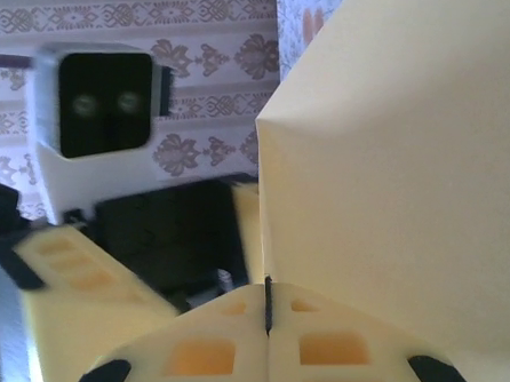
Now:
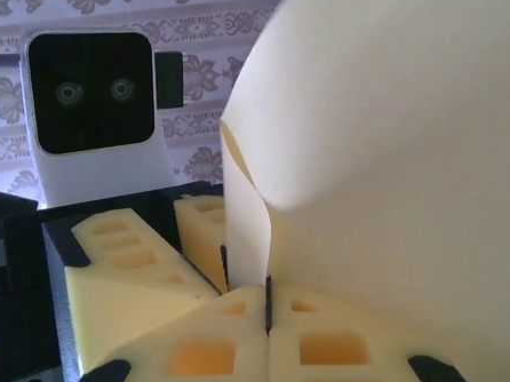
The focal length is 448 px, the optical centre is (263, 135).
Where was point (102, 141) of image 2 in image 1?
moved
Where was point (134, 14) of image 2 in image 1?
out of view
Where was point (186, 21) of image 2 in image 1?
[161, 5]
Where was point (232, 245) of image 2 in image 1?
moved
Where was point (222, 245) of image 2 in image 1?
moved
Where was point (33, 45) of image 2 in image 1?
moved
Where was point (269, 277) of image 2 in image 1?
on the gripper
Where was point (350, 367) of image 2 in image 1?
on the gripper
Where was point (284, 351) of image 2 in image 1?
on the gripper
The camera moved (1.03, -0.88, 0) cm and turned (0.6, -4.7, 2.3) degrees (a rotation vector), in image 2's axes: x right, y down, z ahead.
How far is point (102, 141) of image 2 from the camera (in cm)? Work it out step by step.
Same point in image 1: it moved, so can't triangulate
Depth by eye ~ 16.5 cm
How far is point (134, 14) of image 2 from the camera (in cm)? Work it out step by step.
Same point in image 1: out of view, so can't triangulate
Depth by eye ~ 63.7 cm
